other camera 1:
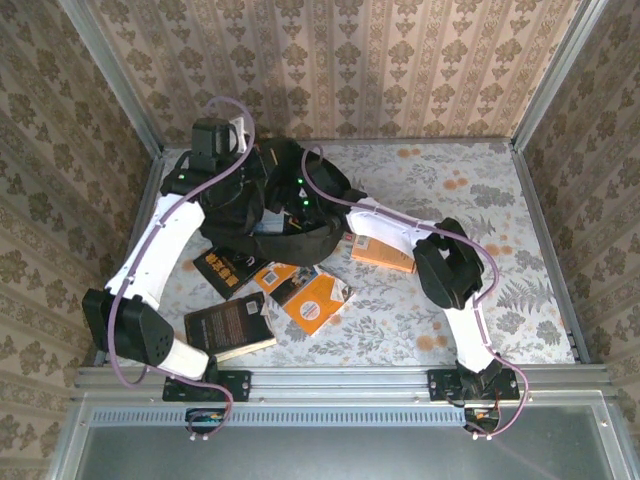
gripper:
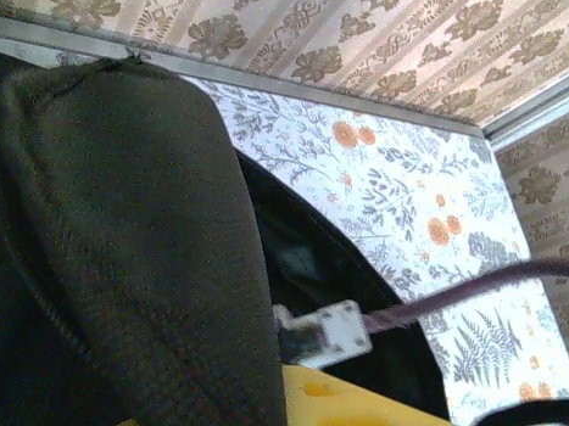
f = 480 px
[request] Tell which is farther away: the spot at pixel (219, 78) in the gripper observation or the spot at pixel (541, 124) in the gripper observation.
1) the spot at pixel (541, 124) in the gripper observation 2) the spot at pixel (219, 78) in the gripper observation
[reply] 1) the spot at pixel (541, 124) in the gripper observation
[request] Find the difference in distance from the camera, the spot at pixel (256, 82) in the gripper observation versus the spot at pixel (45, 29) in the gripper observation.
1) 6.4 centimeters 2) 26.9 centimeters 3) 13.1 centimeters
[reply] 3) 13.1 centimeters
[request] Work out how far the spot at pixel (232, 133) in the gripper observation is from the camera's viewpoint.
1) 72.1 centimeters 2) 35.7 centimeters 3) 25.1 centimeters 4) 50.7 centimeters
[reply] 4) 50.7 centimeters
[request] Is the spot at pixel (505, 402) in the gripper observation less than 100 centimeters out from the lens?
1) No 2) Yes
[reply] 2) Yes
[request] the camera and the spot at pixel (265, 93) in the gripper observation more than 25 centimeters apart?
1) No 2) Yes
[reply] 2) Yes
